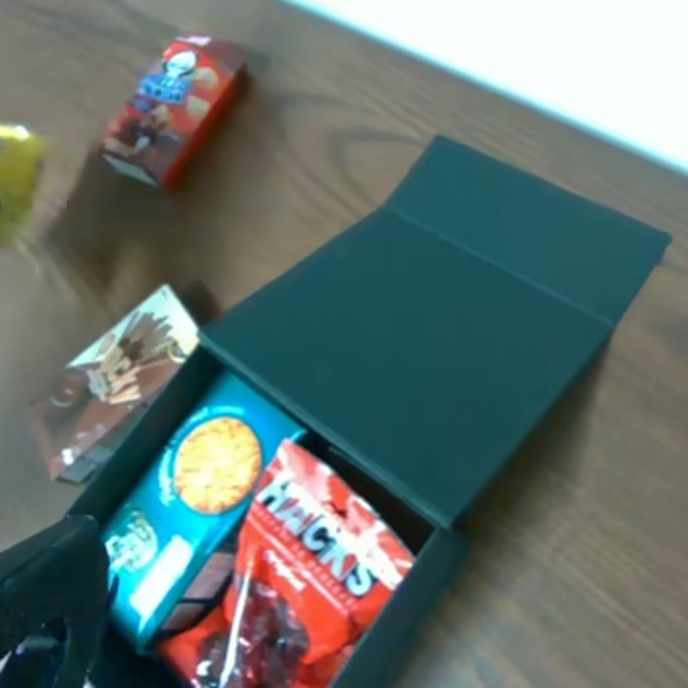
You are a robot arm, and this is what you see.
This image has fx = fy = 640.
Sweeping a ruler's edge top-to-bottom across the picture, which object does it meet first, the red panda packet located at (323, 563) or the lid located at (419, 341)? The lid
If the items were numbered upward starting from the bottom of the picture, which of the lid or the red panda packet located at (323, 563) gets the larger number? The lid
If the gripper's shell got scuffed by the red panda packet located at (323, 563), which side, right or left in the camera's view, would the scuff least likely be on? Right
